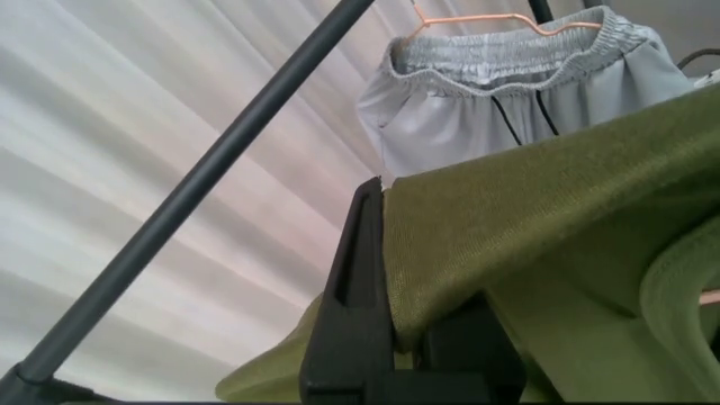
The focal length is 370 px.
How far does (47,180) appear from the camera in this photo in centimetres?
75.8

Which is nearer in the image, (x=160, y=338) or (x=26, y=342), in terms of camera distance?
(x=26, y=342)

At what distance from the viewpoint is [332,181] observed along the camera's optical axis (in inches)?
44.43

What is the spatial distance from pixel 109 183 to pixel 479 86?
0.801m

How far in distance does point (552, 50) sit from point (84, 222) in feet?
3.101

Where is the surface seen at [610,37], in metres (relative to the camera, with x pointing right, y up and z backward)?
(0.261, 0.170, -0.365)

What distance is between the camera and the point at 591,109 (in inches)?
16.97

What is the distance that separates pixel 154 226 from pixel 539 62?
0.432 meters

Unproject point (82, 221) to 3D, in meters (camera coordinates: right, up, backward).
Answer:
(-0.609, -0.038, -0.806)

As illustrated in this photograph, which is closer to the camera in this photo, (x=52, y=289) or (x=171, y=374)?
(x=52, y=289)

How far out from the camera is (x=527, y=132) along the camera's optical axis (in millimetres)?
477

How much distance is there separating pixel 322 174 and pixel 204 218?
1.173ft

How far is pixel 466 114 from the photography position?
1.584 ft

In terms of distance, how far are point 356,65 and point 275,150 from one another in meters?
0.348

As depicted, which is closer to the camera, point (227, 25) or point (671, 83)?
point (671, 83)

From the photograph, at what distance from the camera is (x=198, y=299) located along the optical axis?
996mm

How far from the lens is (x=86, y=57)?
736 mm

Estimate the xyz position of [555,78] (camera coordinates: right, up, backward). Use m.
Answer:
(0.227, 0.143, -0.407)

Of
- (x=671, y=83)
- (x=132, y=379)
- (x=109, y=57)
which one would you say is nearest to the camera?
(x=671, y=83)

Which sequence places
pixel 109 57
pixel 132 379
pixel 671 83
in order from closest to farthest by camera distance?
1. pixel 671 83
2. pixel 109 57
3. pixel 132 379

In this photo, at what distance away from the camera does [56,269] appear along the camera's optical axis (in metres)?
0.809

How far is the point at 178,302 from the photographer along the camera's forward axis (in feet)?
3.182

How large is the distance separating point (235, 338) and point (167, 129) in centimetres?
63.3
